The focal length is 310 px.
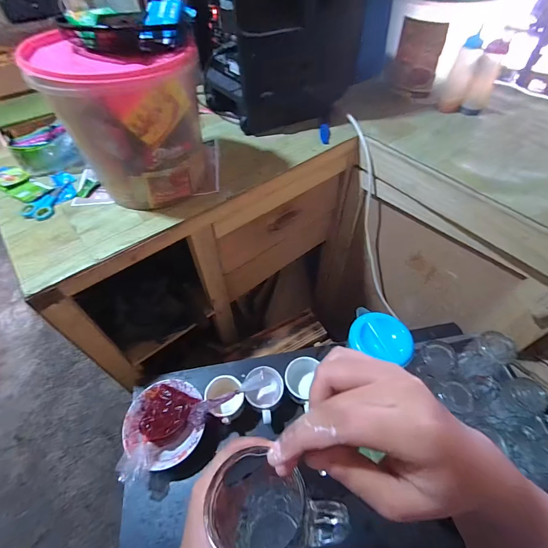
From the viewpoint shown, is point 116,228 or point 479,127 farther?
point 479,127

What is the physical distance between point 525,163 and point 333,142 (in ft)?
1.38

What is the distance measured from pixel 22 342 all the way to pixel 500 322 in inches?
80.02

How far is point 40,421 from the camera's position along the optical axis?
1384 millimetres

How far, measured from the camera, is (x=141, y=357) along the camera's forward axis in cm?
75.7

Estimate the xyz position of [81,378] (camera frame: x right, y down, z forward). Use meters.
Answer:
(-0.933, 0.505, 1.482)

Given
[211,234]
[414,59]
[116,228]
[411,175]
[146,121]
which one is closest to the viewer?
[146,121]

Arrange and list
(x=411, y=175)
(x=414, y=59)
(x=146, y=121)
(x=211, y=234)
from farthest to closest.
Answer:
(x=414, y=59) > (x=411, y=175) > (x=211, y=234) > (x=146, y=121)

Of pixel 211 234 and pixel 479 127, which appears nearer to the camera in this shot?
pixel 211 234

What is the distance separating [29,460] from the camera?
1.29 m

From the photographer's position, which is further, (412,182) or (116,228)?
(412,182)

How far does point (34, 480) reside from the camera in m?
1.26

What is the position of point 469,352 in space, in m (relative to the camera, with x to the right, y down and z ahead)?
(0.410, 0.164, 0.642)

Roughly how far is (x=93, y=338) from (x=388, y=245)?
801mm

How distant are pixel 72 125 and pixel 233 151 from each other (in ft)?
1.11

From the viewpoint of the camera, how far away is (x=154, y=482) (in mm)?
591

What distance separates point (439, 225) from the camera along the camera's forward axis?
0.75m

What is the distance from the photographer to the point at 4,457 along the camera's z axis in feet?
4.28

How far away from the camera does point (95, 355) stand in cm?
61.9

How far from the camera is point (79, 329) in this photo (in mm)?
570

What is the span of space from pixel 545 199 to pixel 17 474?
196.9 centimetres

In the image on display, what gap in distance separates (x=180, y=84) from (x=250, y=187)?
225 mm

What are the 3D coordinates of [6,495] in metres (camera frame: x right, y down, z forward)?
(-1.070, 0.887, 1.222)
